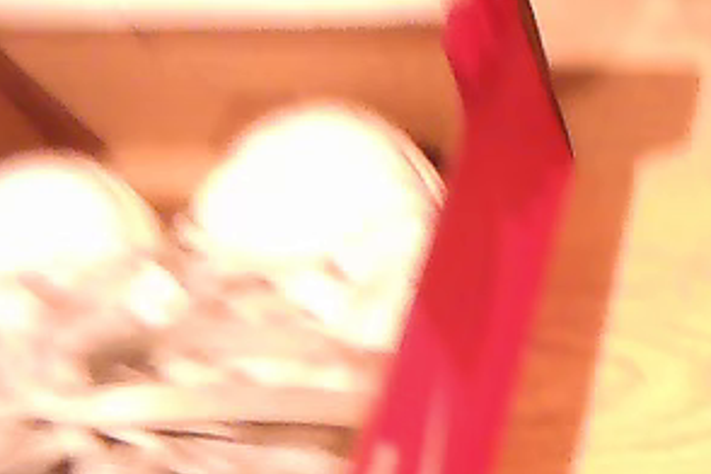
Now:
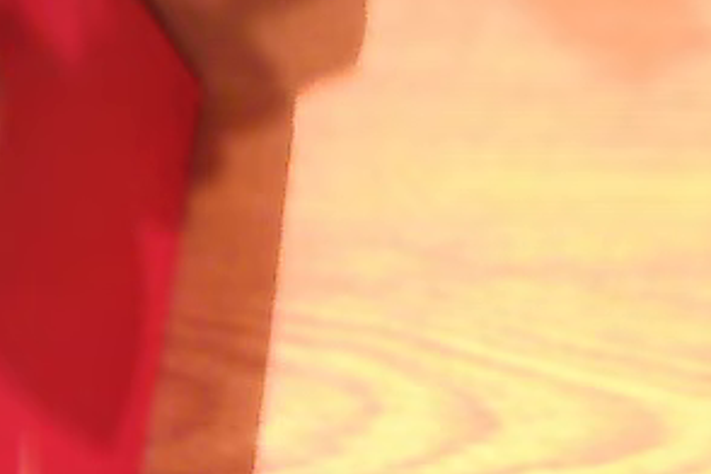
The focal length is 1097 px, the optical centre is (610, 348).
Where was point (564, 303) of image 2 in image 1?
out of view
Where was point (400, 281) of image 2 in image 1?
[657, 286]
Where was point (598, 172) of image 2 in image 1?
out of view
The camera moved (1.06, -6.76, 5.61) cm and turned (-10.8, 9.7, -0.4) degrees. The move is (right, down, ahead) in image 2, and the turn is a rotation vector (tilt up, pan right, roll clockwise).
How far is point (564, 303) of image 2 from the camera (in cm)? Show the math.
Same point in image 1: out of view, so can't triangulate
Estimated depth ≈ 27.4 cm
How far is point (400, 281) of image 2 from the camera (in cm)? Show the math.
Same point in image 1: (657, 286)
Lens distortion: small
Corrected for the turn = (657, 286) rotated by (10.8, -9.7, 0.4) degrees = (470, 72)
Shift in y = 72 − 281 = -209 px
Pixels from centre = 72 − 348 = -276 px
Depth = (focal length × move down − pixels from centre × move ahead) ÷ shift = (1097 × (-6.76) − (-276) × 5.61) ÷ (-209) = (-7415.72 − (-1548.36)) ÷ (-209) = -5867.36 ÷ (-209) = 28.1 cm
